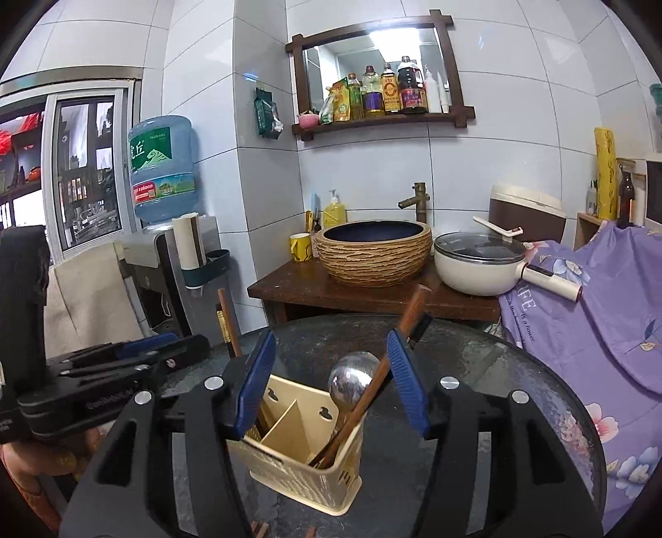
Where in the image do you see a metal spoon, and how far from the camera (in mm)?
(352, 381), 185 mm

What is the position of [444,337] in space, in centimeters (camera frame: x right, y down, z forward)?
(23.7, 14.8, 48.2)

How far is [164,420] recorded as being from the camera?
62mm

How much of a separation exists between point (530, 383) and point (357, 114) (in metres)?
1.019

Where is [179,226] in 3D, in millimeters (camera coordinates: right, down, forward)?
(-463, -124, 674)

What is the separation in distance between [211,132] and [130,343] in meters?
0.889

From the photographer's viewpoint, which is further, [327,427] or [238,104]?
[238,104]

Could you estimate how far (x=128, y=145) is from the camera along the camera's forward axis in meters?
0.754

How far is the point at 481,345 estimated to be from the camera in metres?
0.434

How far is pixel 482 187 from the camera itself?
85.0 cm

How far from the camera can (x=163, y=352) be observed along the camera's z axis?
0.418 ft

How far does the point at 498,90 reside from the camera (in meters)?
0.665

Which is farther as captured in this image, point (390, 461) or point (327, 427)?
point (390, 461)

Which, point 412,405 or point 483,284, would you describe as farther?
point 483,284

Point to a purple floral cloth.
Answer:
[600, 323]

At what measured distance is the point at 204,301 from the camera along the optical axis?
86.4cm

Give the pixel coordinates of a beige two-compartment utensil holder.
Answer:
(306, 455)

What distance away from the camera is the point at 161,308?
0.861 meters

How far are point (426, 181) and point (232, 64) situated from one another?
2.891 feet

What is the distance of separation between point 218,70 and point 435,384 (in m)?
1.080
